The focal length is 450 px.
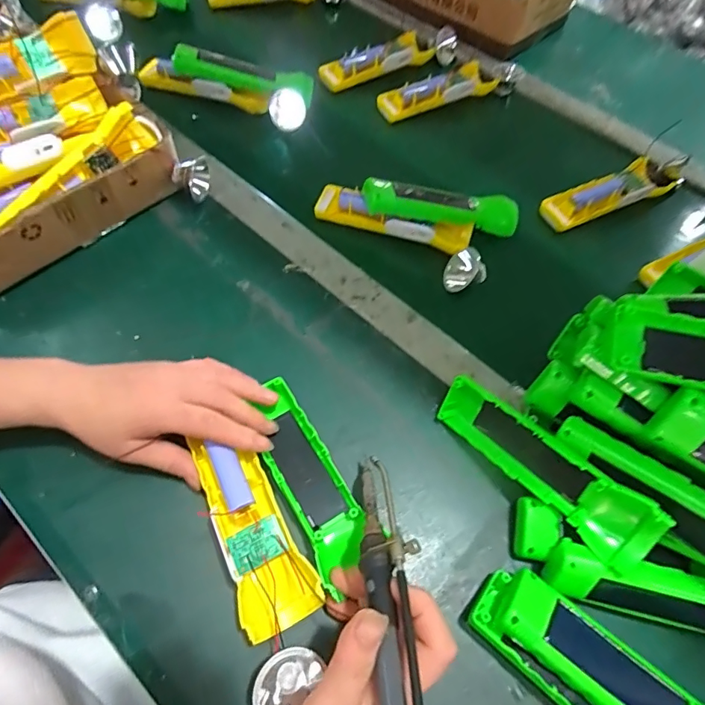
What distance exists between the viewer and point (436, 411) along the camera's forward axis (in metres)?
0.38

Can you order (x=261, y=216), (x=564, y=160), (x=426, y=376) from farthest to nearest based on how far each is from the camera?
(x=564, y=160) → (x=261, y=216) → (x=426, y=376)

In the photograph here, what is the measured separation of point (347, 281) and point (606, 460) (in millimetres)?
265

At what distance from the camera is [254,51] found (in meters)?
0.74

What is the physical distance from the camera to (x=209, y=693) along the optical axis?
279mm

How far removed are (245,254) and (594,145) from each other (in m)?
0.50

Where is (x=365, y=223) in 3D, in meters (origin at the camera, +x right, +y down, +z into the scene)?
(0.014, -0.134, 0.473)

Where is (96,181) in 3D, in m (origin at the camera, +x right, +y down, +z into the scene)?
(-0.225, -0.150, 0.399)

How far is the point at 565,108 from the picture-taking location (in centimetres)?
61.7

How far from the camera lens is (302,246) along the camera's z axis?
454 millimetres

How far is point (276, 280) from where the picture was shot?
43.9 centimetres

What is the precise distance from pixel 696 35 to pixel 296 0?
707 millimetres

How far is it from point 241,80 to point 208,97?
0.05 metres

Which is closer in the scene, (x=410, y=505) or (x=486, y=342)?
(x=410, y=505)

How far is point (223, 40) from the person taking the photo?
2.350 ft

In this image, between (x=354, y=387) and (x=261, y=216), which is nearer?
(x=354, y=387)

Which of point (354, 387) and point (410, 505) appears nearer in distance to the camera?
point (410, 505)

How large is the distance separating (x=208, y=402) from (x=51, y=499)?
0.14 metres

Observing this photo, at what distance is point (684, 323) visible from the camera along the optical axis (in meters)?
0.28

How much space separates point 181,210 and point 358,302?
0.21 meters

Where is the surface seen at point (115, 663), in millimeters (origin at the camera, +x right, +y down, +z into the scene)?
(-174, 228, 332)

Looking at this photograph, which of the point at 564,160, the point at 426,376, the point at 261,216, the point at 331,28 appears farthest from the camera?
the point at 331,28

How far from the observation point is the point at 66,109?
0.44m
